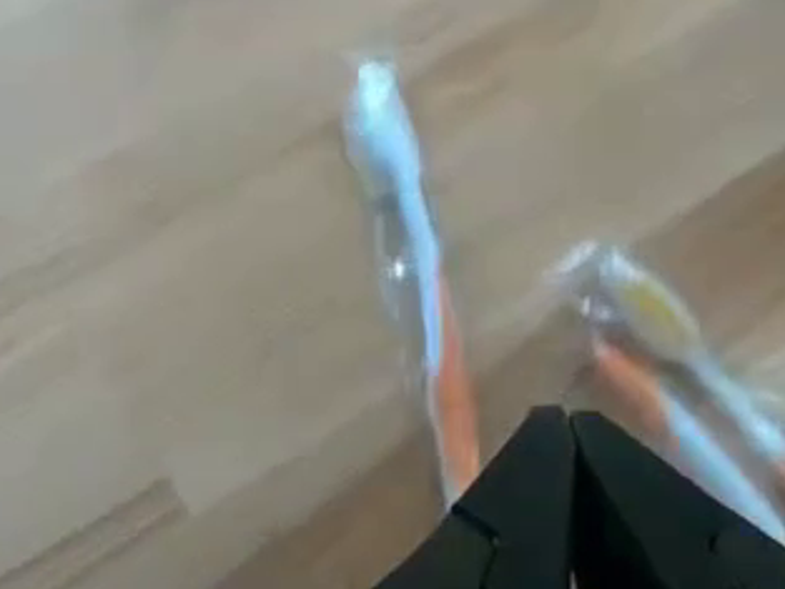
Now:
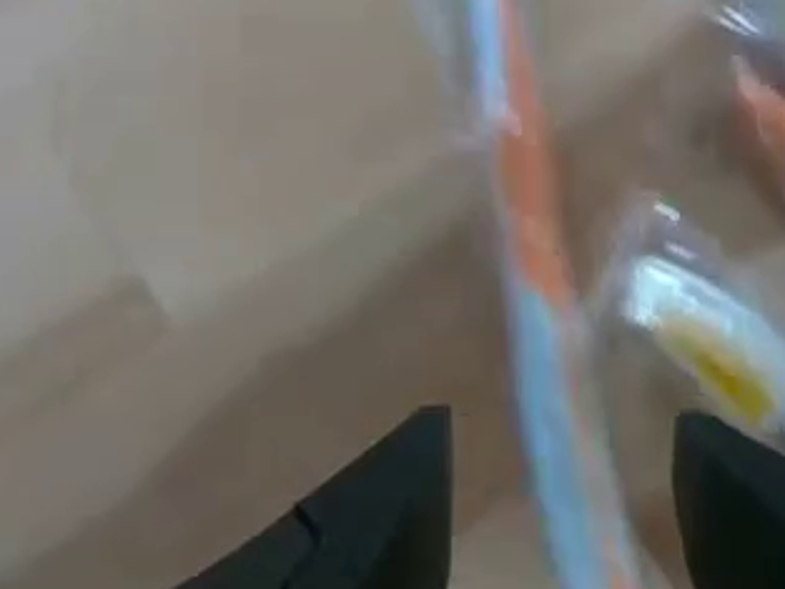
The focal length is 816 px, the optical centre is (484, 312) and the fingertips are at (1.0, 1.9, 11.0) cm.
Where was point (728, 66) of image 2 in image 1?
[589, 337]
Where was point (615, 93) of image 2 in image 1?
[514, 353]
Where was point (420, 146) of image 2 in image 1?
[373, 386]
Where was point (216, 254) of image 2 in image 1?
[228, 460]
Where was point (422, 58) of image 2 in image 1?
[384, 328]
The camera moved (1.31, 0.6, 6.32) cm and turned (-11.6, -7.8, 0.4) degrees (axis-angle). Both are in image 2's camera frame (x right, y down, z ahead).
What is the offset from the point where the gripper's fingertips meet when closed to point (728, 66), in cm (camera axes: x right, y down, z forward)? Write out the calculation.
In image 1: (589, 337)
Lens distortion: small
With the camera's turn undone = (589, 337) rotated by (11.6, 7.8, -0.4) degrees = (707, 167)
Shift in y = 167 - 66 = 101 px
Pixels from centre = 167 - 312 = -145 px
Depth = (focal length × move down - pixels from centre × move ahead) / shift = (816 × 0.6 - (-145) × 6.32) / 101 = (489.6 - (-916.4)) / 101 = 1406 / 101 = 13.9 cm
Right of the camera = (x - centre x) × depth / focal length = (728 - 484) × 13.9 / 816 = 4.2 cm
Down from the camera = (y - centre y) × depth / focal length = (66 - 312) × 13.9 / 816 = -4.2 cm
From the fingertips = (right, down, depth) - fingertips = (4.2, -4.2, 13.9) - (1.0, 1.9, 11.0) = (3.2, -6.1, 2.9) cm
Would the fingertips close on that exact spot? no
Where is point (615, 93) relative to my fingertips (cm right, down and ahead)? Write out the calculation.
In image 1: (514, 353)
Lens distortion: small
With the camera's turn undone = (514, 353) rotated by (11.6, 7.8, -0.4) degrees = (628, 185)
Shift in y = 185 - 93 = 92 px
Pixels from centre = 185 - 312 = -127 px
Depth = (focal length × move down - pixels from centre × move ahead) / shift = (816 × 0.6 - (-127) × 6.32) / 92 = (489.6 - (-802.64)) / 92 = 1292.24 / 92 = 14.0 cm
Right of the camera = (x - centre x) × depth / focal length = (615 - 484) × 14.0 / 816 = 2.2 cm
Down from the camera = (y - centre y) × depth / focal length = (93 - 312) × 14.0 / 816 = -3.8 cm
From the fingertips = (right, down, depth) - fingertips = (2.2, -3.8, 14.0) - (1.0, 1.9, 11.0) = (1.2, -5.7, 3.0) cm
Would the fingertips close on that exact spot? no
